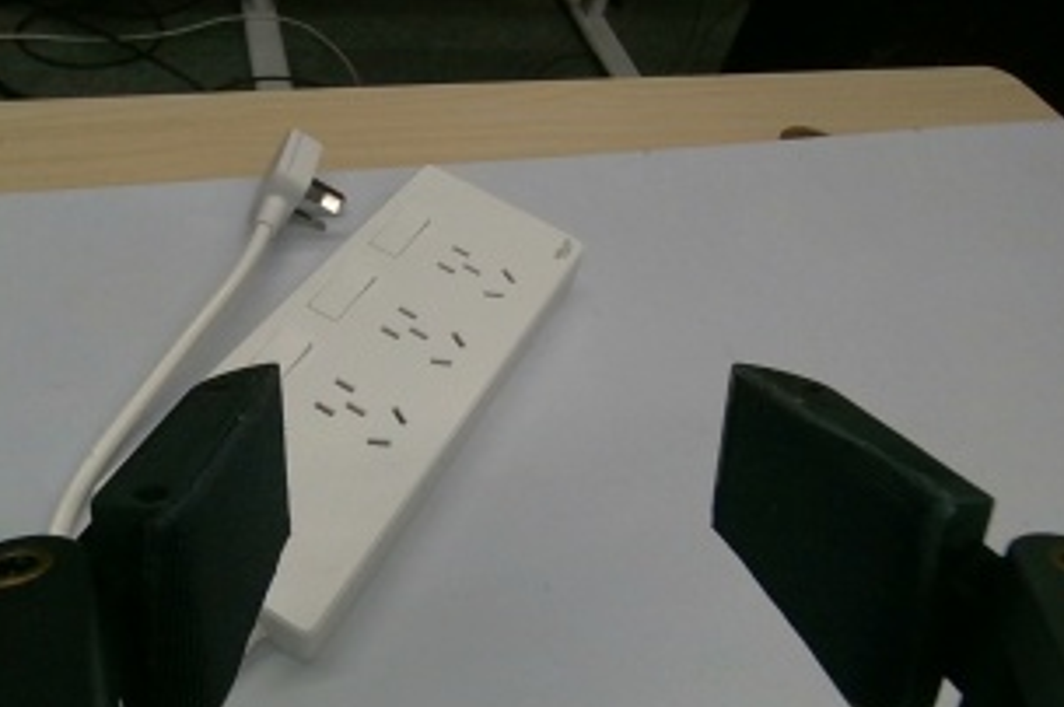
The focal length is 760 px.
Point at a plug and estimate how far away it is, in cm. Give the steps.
Location: (299, 194)
Opposite edges: (268, 172), (338, 211)
Size in pixels = sqrt((338 - 268)**2 + (211 - 172)**2) = 80 px
Actual size ~ 3.6 cm
Distance = focal length * actual size / size in pixels = 760 * 3.6 / 80 = 34.2 cm
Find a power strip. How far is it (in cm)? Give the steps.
Location: (397, 337)
Opposite edges: (259, 329), (444, 454)
Size in pixels = sqrt((444 - 259)**2 + (454 - 329)**2) = 223 px
Actual size ~ 8.6 cm
Distance = focal length * actual size / size in pixels = 760 * 8.6 / 223 = 29.3 cm
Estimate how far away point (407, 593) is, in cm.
26.2
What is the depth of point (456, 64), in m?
1.494
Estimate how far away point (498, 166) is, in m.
0.402
